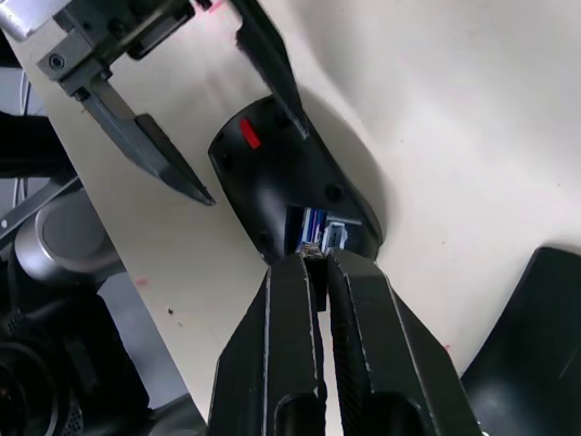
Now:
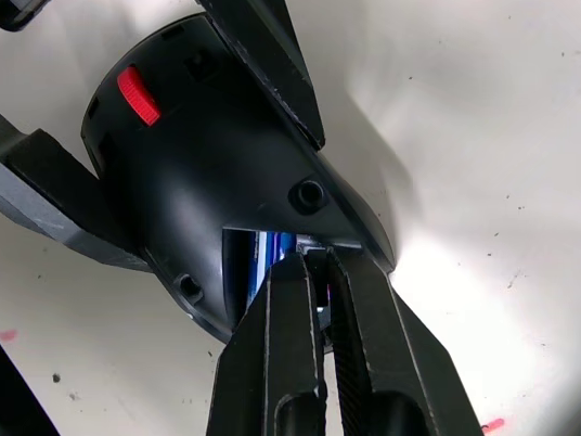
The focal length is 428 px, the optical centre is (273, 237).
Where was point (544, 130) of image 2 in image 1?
[474, 175]
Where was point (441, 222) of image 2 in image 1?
[416, 223]
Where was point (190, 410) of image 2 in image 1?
hidden
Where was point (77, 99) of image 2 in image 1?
[207, 141]
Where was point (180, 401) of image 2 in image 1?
hidden
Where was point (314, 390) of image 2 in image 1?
on the gripper
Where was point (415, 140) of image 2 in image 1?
[403, 176]
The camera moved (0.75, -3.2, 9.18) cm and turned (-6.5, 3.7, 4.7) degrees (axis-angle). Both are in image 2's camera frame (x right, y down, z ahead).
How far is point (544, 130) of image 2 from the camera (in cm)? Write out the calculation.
In image 1: (474, 175)
Lens distortion: small
Corrected for the turn = (474, 175) rotated by (6.5, -3.7, -4.7) degrees = (438, 112)
Shift in x = 438 - 544 = -106 px
Pixels from centre = 438 - 273 = 165 px
Depth = (focal length * move right - pixels from centre * move ahead) / shift = (428 * 0.75 - 165 * 9.18) / (-106) = (321 - 1514.7) / (-106) = -1193.7 / (-106) = 11.3 cm
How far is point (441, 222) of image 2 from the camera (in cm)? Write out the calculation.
In image 1: (416, 223)
Lens distortion: small
Corrected for the turn = (416, 223) rotated by (6.5, -3.7, -4.7) degrees = (384, 164)
Shift in y = 164 - 222 = -58 px
Pixels from centre = 164 - 237 = -73 px
Depth = (focal length * move down - pixels from centre * move ahead) / shift = (428 * (-3.2) - (-73) * 9.18) / (-58) = (-1369.6 - (-670.14)) / (-58) = -699.46 / (-58) = 12.1 cm
